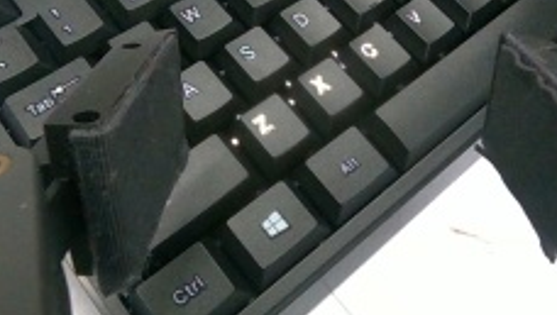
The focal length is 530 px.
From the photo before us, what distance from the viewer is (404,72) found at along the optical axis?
144 mm

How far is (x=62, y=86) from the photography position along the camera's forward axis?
13.0cm

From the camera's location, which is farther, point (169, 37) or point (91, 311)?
point (91, 311)

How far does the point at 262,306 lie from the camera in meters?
0.118

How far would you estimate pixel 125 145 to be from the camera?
80 mm

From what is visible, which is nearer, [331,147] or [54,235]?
[54,235]

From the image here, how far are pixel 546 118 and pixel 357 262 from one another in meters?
0.068

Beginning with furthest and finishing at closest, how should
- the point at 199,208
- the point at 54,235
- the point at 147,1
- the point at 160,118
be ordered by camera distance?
1. the point at 147,1
2. the point at 199,208
3. the point at 160,118
4. the point at 54,235

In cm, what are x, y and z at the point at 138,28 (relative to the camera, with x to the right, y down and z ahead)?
(-3.8, -3.5, 14.1)

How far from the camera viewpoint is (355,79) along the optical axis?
146 millimetres

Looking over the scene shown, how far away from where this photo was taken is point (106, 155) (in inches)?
2.93

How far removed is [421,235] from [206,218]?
0.059 meters

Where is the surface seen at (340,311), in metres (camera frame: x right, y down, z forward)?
(0.016, 0.038, 0.133)

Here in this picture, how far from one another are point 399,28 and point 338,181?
5.3cm

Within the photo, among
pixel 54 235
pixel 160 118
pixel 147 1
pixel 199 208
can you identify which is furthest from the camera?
pixel 147 1

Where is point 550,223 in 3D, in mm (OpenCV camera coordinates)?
(43, 10, 83)

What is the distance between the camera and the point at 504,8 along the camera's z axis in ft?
0.526

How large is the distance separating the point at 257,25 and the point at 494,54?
0.069 metres

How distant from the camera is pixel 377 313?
0.438 ft

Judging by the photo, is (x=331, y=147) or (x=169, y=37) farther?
(x=331, y=147)

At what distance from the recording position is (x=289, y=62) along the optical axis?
14.0 centimetres

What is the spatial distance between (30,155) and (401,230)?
9.8 cm
